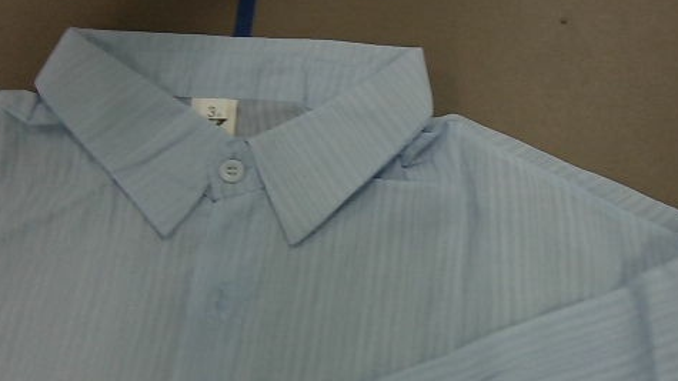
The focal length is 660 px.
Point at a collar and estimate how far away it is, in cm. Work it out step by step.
Pixel: (107, 83)
Edge pixels: (69, 130), (404, 146)
Size in pixels = √((404 - 69)² + (146 - 130)²) = 335 px
Real size ≈ 18.1 cm
Depth = focal length · real size / size in pixels = 660 · 18.1 / 335 = 35.7 cm
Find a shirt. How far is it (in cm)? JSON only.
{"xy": [348, 311], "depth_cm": 32.8}
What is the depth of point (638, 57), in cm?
37.8
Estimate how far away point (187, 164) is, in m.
0.352
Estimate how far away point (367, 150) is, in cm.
35.6
